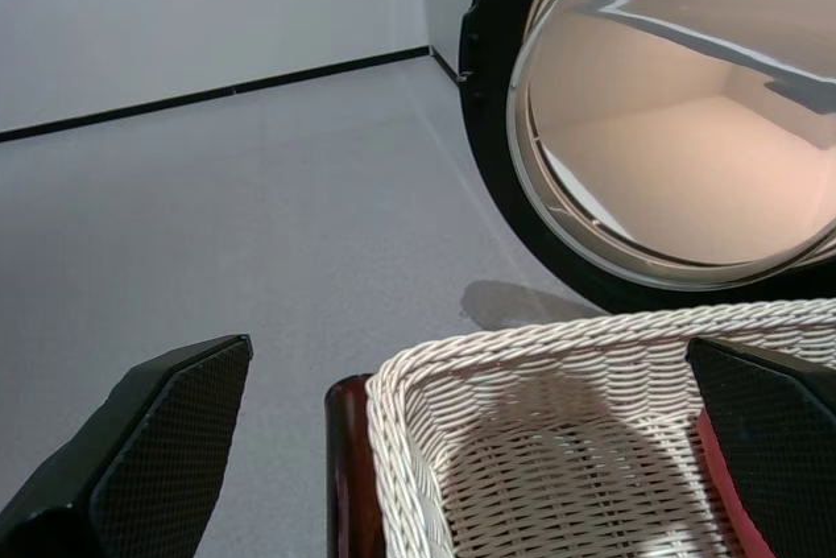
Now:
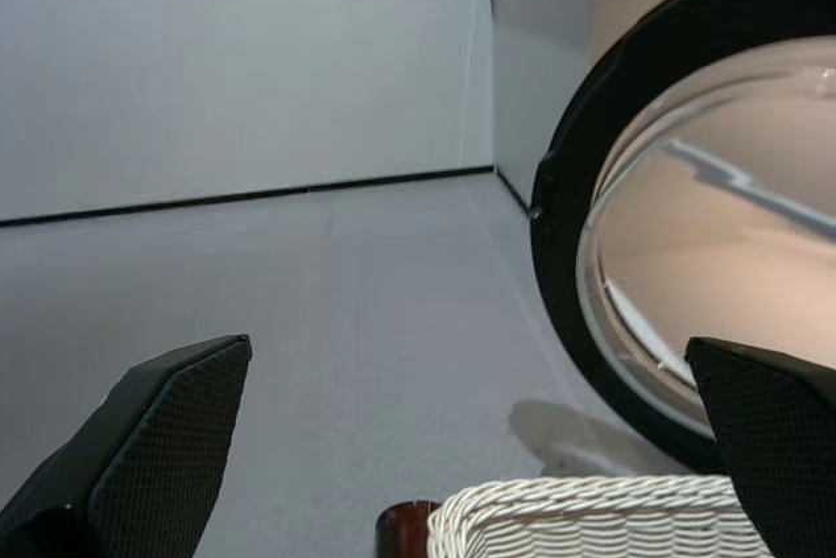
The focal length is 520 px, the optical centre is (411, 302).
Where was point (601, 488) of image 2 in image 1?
[536, 335]
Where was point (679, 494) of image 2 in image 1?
[611, 331]
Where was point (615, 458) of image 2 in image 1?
hidden
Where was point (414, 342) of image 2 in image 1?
[362, 238]
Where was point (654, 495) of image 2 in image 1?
[587, 335]
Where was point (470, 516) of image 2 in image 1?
[407, 377]
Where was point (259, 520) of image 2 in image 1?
hidden
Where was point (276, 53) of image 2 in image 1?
out of view
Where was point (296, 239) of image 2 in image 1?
[226, 145]
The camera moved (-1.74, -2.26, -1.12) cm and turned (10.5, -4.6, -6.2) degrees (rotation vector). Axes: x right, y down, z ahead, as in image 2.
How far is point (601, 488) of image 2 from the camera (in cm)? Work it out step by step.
Same point in image 1: (536, 335)
Lens distortion: small
With the camera's turn undone = (536, 335) rotated by (-10.5, 4.6, 6.2) degrees = (576, 451)
Disparity in y = 451 - 488 = -37 px
Pixels from centre = 451 - 302 = 149 px
Depth = (focal length * move down - pixels from centre * move ahead) / disparity = (520 * (-2.26) - 149 * (-1.12)) / (-37) = (-1175.2 - (-166.88)) / (-37) = -1008.32 / (-37) = 27.3 cm
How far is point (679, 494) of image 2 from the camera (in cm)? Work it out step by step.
Same point in image 1: (611, 331)
Lens distortion: small
With the camera's turn undone = (611, 331) rotated by (-10.5, 4.6, 6.2) degrees = (658, 457)
Disparity in y = 457 - 494 = -37 px
Pixels from centre = 457 - 302 = 155 px
Depth = (focal length * move down - pixels from centre * move ahead) / disparity = (520 * (-2.26) - 155 * (-1.12)) / (-37) = (-1175.2 - (-173.6)) / (-37) = -1001.6 / (-37) = 27.1 cm
